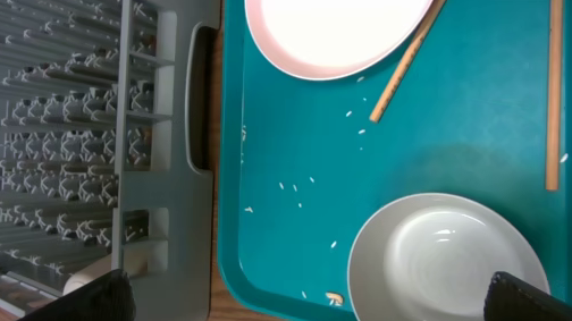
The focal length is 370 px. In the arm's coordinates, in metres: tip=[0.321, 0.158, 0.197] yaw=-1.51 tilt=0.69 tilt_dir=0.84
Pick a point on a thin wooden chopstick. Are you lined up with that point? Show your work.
Thin wooden chopstick: pixel (426, 25)
Where the gripper would land if lowered vertically: (443, 215)
Error right in the picture ≈ -0.012 m
Error up in the picture ≈ 0.142 m
Picture right, in the arm's axes = (cos(yaw), sin(yaw)) = (cos(-1.51), sin(-1.51)) = (0.061, -0.998)
Picture up, in the arm's axes = (-sin(yaw), cos(yaw)) = (0.998, 0.061)
Move = error right · picture right + error up · picture up = -0.012 · (0.061, -0.998) + 0.142 · (0.998, 0.061) = (0.141, 0.021) m
Goal = tip + move = (0.321, 0.158) + (0.141, 0.021) = (0.462, 0.179) m
Distance to move = √(0.141² + 0.021²) = 0.143 m
Lined up (within 0.02 m)? 0.143 ≥ 0.02, so no
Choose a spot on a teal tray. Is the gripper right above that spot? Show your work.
Teal tray: pixel (455, 141)
Where the gripper would land if lowered vertically: (443, 215)
Error right in the picture ≈ 0.007 m
Error up in the picture ≈ 0.054 m
Picture right, in the arm's axes = (cos(yaw), sin(yaw)) = (cos(-1.51), sin(-1.51)) = (0.061, -0.998)
Picture up, in the arm's axes = (-sin(yaw), cos(yaw)) = (0.998, 0.061)
Move = error right · picture right + error up · picture up = 0.007 · (0.061, -0.998) + 0.054 · (0.998, 0.061) = (0.054, -0.004) m
Goal = tip + move = (0.321, 0.158) + (0.054, -0.004) = (0.375, 0.154) m
Distance to move = √(0.054² + (-0.004)²) = 0.054 m
Lined up (within 0.02 m)? 0.054 ≥ 0.02, so no
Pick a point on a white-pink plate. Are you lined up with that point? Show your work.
White-pink plate: pixel (337, 5)
Where the gripper would land if lowered vertically: (443, 215)
Error right in the picture ≈ -0.088 m
Error up in the picture ≈ 0.175 m
Picture right, in the arm's axes = (cos(yaw), sin(yaw)) = (cos(-1.51), sin(-1.51)) = (0.061, -0.998)
Picture up, in the arm's axes = (-sin(yaw), cos(yaw)) = (0.998, 0.061)
Move = error right · picture right + error up · picture up = -0.088 · (0.061, -0.998) + 0.175 · (0.998, 0.061) = (0.169, 0.098) m
Goal = tip + move = (0.321, 0.158) + (0.169, 0.098) = (0.490, 0.256) m
Distance to move = √(0.169² + 0.098²) = 0.195 m
Lined up (within 0.02 m)? 0.195 ≥ 0.02, so no
